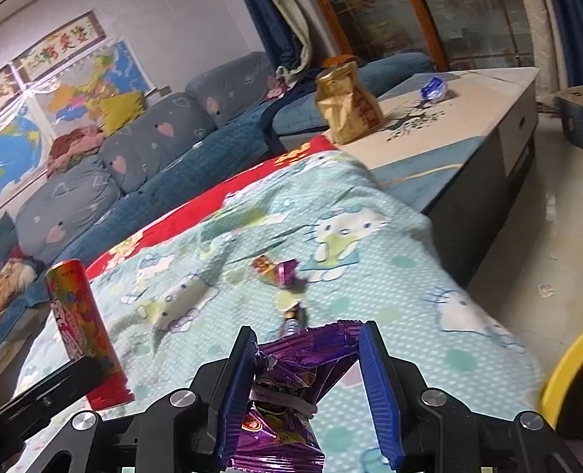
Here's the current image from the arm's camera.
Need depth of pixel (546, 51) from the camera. 115.7 centimeters.
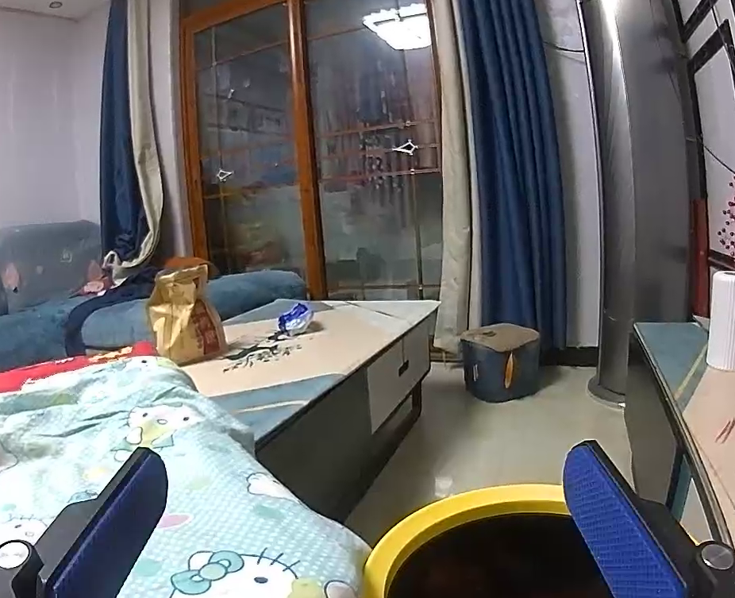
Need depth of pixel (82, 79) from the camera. 302.1 centimeters.
